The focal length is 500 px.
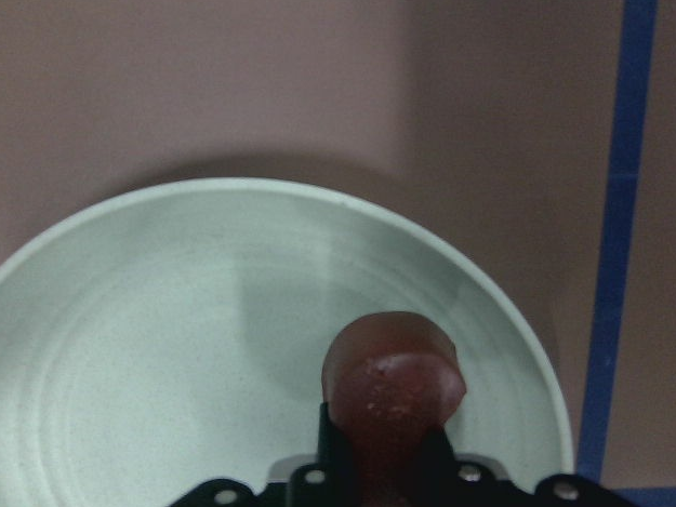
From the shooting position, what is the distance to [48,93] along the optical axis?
15.0 cm

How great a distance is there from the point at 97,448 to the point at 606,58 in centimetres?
20.9

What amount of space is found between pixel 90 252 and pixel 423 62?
113mm

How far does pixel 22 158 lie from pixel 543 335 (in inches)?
7.03

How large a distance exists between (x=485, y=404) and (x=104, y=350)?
0.420 feet

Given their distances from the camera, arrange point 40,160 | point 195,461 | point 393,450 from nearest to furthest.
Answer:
point 393,450
point 40,160
point 195,461

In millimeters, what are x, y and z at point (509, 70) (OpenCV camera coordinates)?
(52, -55, 150)

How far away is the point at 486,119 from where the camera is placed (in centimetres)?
15.3

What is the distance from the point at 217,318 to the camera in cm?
16.4

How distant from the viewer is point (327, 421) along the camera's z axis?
144 millimetres

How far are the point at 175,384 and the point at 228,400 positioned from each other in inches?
0.74

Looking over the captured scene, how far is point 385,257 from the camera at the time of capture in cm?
15.2

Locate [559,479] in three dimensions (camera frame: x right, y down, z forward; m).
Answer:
(0.048, 0.049, 0.108)

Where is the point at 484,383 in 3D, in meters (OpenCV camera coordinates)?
(0.048, 0.043, 0.164)

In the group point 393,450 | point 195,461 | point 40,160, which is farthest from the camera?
point 195,461

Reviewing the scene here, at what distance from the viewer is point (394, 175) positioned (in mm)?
157

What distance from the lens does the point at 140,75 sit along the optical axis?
14.9 centimetres

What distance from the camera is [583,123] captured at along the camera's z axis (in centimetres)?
15.4

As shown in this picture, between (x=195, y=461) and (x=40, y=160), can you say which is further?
(x=195, y=461)

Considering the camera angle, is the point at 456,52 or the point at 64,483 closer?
the point at 456,52

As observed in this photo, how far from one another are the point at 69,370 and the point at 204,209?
0.256 feet

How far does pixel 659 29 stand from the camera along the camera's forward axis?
14.7cm
